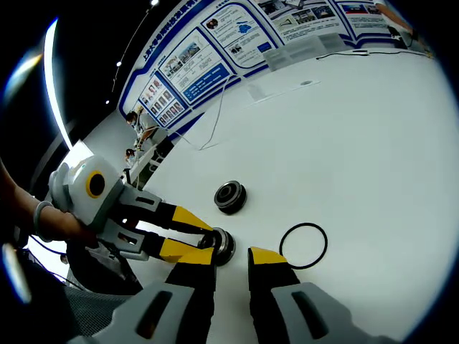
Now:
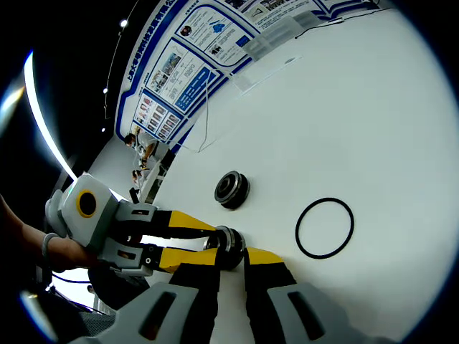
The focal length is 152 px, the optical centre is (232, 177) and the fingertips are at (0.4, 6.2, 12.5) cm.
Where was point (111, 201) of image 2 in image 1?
[117, 185]
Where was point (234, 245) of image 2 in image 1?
[227, 246]
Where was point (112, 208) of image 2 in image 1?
[118, 191]
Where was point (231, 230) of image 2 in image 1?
[226, 232]
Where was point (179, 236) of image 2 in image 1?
[178, 229]
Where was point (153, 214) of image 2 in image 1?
[158, 205]
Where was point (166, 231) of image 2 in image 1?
[168, 223]
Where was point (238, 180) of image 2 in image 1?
[239, 190]
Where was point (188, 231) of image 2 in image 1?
[188, 227]
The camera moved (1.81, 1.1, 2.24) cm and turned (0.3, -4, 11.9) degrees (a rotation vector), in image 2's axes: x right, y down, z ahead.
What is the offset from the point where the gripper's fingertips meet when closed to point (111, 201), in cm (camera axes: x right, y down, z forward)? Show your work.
Match in image 1: (117, 185)
Lens distortion: too large to triangulate
Depth by eye ~ 13.1 cm
Right of the camera ~ -13.7 cm
Down from the camera ~ 2.7 cm
From the fingertips = (right, down, depth) - fingertips = (-13.7, 2.7, 13.1) - (0.4, 6.2, 12.5) = (-14.1, -3.5, 0.6) cm
Would closing now pinch that exact spot? no
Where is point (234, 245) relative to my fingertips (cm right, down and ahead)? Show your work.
Match in image 1: (227, 246)
Lens distortion: small
Corrected for the turn = (227, 246) rotated by (-0.3, 4, -11.9) degrees = (252, 246)
Disparity in x = 252 - 234 = 18 px
Pixels from centre = 252 - 232 = 20 px
Depth = (focal length * move right - pixels from centre * move ahead) / disparity = (152 * 1.81 - 20 * 2.24) / 18 = (275.12 - 44.8) / 18 = 230.32 / 18 = 12.8 cm
Right of the camera ~ 0.2 cm
Down from the camera ~ 6.1 cm
From the fingertips = (right, down, depth) - fingertips = (0.2, 6.1, 12.8) - (0.4, 6.2, 12.5) = (-0.2, -0.1, 0.3) cm
Would closing now pinch that exact spot? yes
